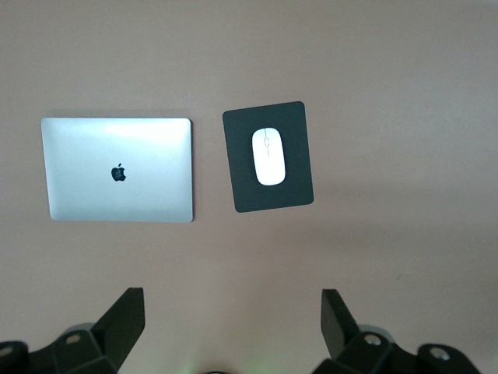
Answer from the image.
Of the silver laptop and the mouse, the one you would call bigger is the silver laptop.
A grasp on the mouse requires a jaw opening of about two inches.
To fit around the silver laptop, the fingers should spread eight inches.
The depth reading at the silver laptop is twenty-four inches.
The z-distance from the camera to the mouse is twenty-three inches.
